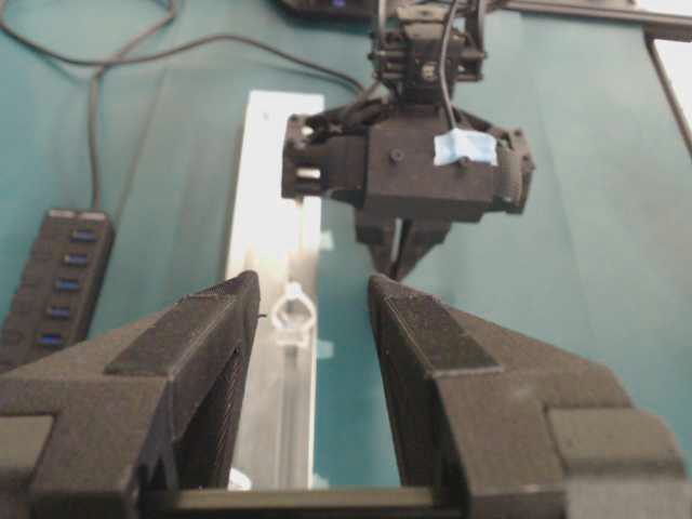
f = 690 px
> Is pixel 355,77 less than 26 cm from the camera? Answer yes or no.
no
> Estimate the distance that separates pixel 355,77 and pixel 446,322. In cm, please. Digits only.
53.8
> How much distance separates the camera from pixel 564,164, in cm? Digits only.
58.1
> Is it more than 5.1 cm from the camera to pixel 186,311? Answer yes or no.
yes
